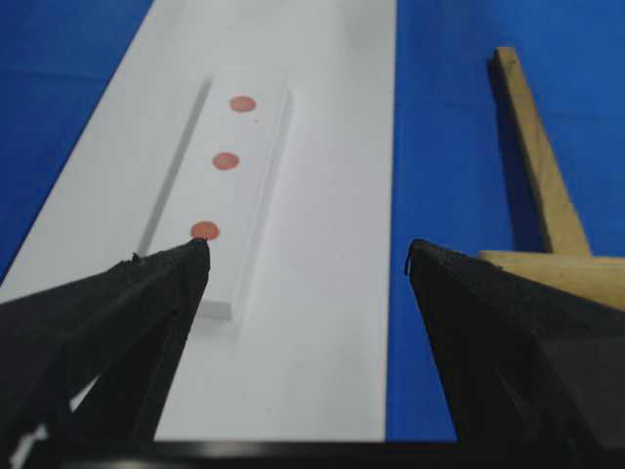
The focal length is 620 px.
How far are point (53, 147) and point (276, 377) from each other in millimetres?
247

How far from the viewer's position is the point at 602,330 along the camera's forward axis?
9.5 cm

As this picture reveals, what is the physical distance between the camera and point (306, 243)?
391mm

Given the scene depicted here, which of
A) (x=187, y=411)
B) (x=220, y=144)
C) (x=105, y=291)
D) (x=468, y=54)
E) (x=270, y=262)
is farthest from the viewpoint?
(x=468, y=54)

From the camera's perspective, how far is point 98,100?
485 mm

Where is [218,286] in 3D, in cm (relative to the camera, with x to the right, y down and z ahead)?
(-4.6, 3.0, 34.4)

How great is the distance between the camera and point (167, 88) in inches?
19.38

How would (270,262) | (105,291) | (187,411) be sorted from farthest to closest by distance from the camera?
(270,262), (187,411), (105,291)

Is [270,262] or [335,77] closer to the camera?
[270,262]

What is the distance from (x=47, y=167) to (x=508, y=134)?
0.339 m

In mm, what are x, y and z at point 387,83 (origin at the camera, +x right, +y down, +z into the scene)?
(70, -121, 506)

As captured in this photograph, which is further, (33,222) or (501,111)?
(501,111)

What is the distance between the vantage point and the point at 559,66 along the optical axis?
0.534 metres

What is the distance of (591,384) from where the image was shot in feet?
0.288

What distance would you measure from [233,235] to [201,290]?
8.25 inches

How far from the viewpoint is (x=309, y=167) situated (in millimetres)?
437

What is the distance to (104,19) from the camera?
56.0cm

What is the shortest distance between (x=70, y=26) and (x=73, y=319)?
519mm

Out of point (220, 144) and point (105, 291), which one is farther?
point (220, 144)

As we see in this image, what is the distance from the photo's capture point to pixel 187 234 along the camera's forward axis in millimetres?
370

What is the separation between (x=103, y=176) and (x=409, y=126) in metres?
0.228

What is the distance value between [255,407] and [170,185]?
6.81 inches

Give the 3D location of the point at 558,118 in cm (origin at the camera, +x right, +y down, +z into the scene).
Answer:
(20.2, -8.9, 48.7)
